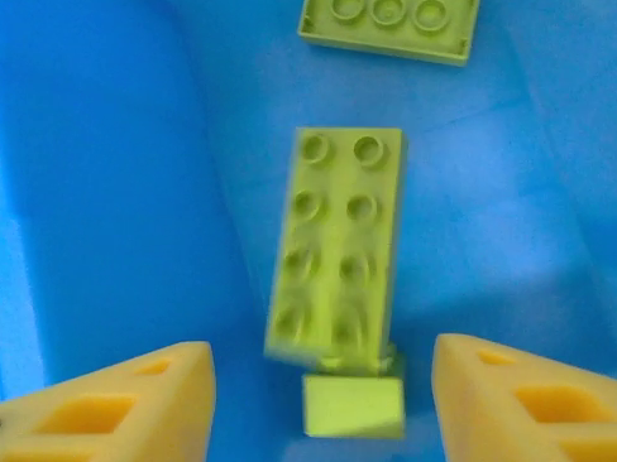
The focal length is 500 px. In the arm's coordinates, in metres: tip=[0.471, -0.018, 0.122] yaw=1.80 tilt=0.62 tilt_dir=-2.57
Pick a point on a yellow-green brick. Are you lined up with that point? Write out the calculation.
Yellow-green brick: pixel (331, 297)
Going straight down, the gripper lands at: (360, 323)
Gap right in the image ≈ -0.008 m
Gap up in the image ≈ 0.007 m
Image right, in the arm's axes = (cos(yaw), sin(yaw)) = (cos(1.80), sin(1.80)) = (-0.227, 0.974)
Image up, in the arm's axes = (-sin(yaw), cos(yaw)) = (-0.974, -0.227)
Move = gap right × image right + gap up × image up = -0.008 × (-0.227, 0.974) + 0.007 × (-0.974, -0.227) = (-0.005, -0.009) m
Goal = tip + move = (0.471, -0.018) + (-0.005, -0.009) = (0.466, -0.027) m
Distance to move = √((-0.005)² + (-0.009)²) = 0.010 m
Lined up (within 0.02 m)? 0.010 < 0.02, so yes
